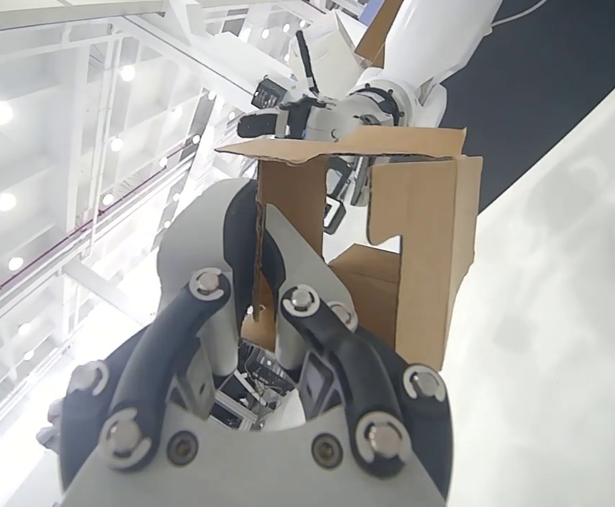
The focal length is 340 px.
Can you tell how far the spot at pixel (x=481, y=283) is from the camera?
Around 0.50m.

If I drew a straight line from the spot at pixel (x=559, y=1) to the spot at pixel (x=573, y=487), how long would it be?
Around 1.02m.

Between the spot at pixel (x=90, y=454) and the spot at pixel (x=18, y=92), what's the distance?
Around 7.26m.

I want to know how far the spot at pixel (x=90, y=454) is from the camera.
Around 0.06m.

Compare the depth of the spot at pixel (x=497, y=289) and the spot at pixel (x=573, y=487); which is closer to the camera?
The spot at pixel (x=573, y=487).

